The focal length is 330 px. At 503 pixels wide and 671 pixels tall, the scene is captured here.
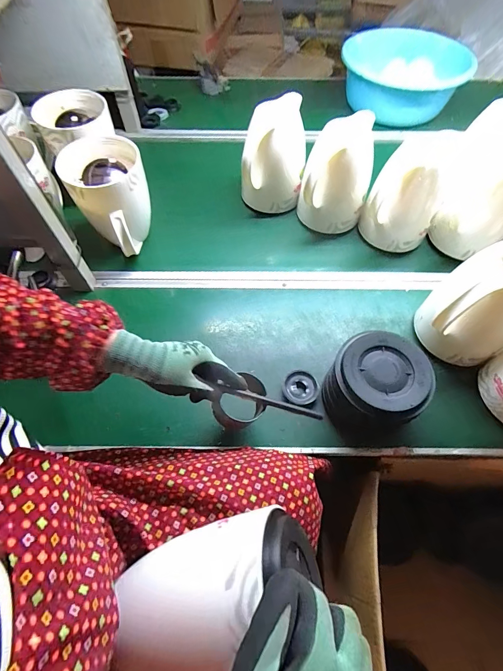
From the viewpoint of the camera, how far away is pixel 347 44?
1001 millimetres

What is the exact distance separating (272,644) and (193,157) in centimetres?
100.6

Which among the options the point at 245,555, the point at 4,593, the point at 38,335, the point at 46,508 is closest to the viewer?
the point at 4,593

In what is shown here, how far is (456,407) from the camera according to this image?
627 millimetres

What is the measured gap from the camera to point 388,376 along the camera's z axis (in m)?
0.513

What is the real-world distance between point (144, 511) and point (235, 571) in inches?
6.69

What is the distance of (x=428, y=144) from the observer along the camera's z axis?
2.277 ft

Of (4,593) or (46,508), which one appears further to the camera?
(46,508)

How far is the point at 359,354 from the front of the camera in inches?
20.84

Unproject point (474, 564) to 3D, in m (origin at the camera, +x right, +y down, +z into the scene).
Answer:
(0.507, 0.520, 0.759)

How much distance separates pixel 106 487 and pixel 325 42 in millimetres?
2875

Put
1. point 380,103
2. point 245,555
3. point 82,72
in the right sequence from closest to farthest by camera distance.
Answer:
point 245,555
point 82,72
point 380,103

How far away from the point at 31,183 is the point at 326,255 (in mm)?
592

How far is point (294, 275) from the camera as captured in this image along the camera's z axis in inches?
29.24

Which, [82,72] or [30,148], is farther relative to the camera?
[82,72]

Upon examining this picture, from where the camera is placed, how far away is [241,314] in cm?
70.1

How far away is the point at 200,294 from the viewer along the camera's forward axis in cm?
72.5

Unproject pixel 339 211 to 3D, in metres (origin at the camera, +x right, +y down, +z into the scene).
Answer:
(0.201, -0.284, 0.765)

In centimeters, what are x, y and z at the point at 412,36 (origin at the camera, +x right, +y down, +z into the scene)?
(48.9, -90.8, 101.7)

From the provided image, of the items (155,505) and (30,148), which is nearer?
(155,505)

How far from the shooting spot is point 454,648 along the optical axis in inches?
29.62

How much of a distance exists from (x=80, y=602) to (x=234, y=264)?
24.78 inches

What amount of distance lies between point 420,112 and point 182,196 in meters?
0.759
